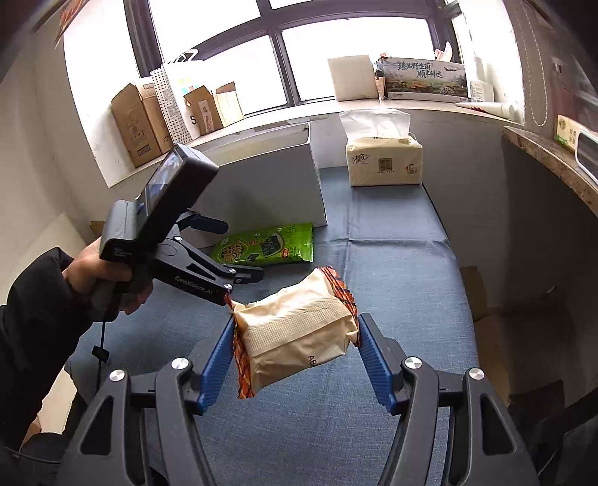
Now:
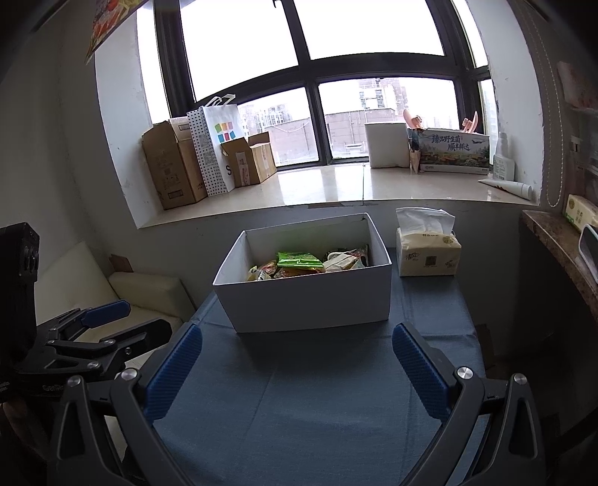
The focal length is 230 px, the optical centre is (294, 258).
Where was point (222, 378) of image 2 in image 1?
hidden
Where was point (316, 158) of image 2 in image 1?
[284, 101]
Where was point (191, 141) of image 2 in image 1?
[155, 97]
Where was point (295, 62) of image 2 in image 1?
[258, 14]
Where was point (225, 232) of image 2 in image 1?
hidden
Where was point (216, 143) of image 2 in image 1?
[180, 95]
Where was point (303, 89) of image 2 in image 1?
[266, 37]
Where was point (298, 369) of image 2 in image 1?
hidden
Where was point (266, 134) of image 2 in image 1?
[232, 83]
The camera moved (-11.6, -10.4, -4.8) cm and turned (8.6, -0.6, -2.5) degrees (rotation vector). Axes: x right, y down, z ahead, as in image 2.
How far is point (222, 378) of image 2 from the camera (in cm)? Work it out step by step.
Match in image 1: hidden, so can't triangulate
Depth ≈ 33.5 cm
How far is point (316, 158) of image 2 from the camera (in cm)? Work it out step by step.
Match in image 1: (284, 101)
Lens distortion: too large to triangulate
Depth ≈ 105.2 cm
